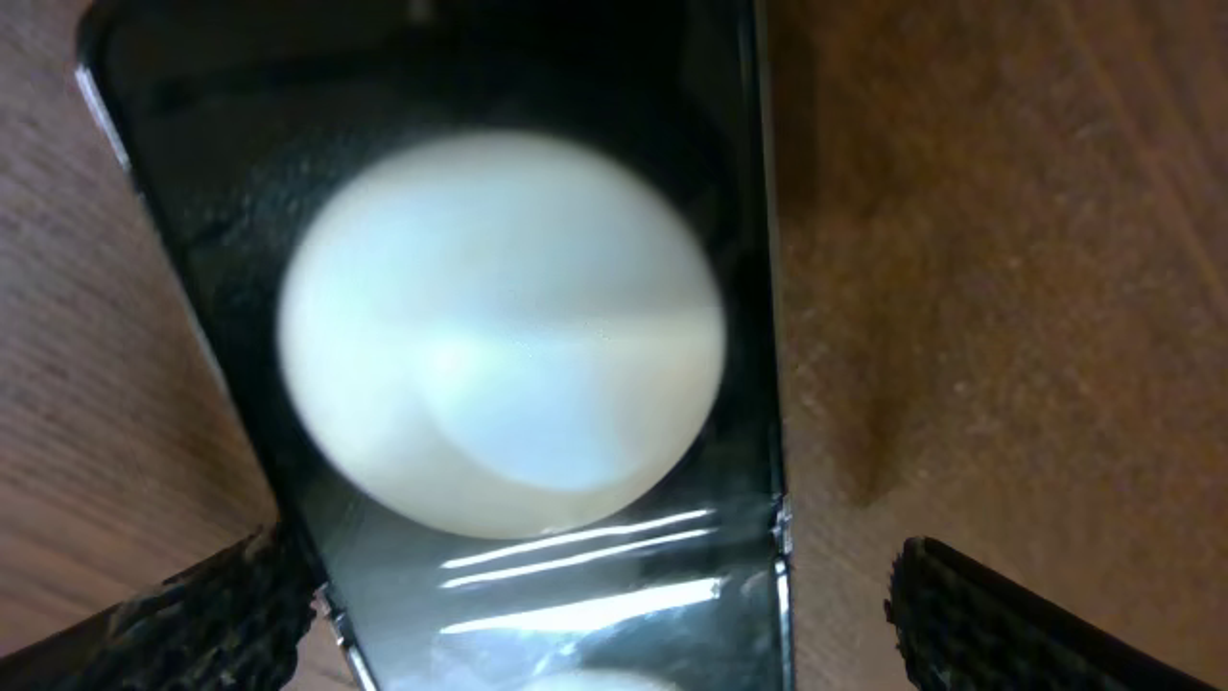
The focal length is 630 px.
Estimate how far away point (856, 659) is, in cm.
12.2
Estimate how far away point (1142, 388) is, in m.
0.106
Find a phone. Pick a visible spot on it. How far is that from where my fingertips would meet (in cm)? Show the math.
Where the fingertips would meet: at (608, 567), depth ≈ 9.5 cm
Phone: at (254, 96), depth ≈ 7.2 cm
Ahead = object depth - fingertip depth = 7.2 - 9.5 = -2.3 cm
Right of the fingertips ≈ -4.1 cm
Down from the fingertips ≈ -6.3 cm
Distance = sqrt(ahead^2 + right^2 + down^2) = sqrt((-2.3)^2 + (-4.1)^2 + (-6.3)^2) = 7.9 cm
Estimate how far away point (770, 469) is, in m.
0.097
